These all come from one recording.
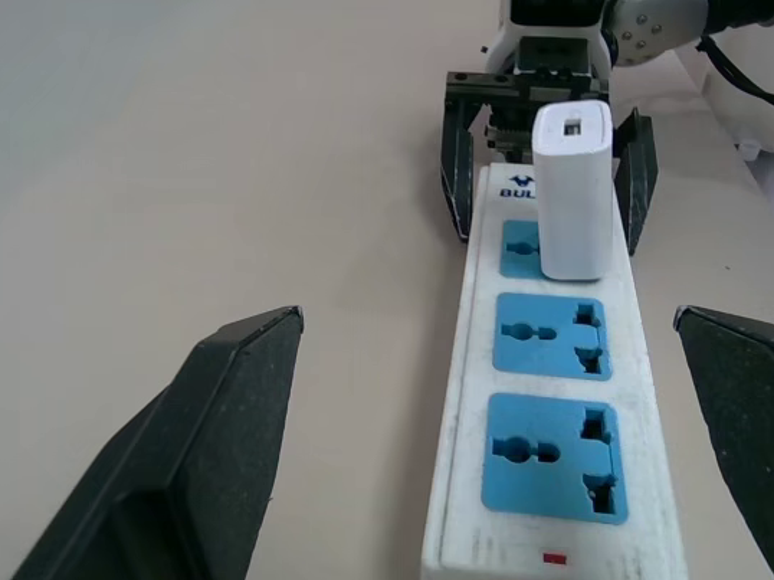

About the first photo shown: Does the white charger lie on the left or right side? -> right
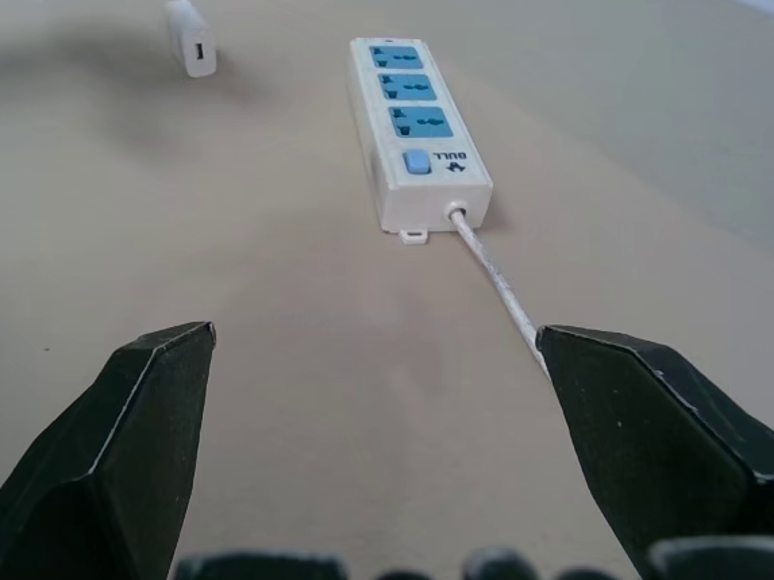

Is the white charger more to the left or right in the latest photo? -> left
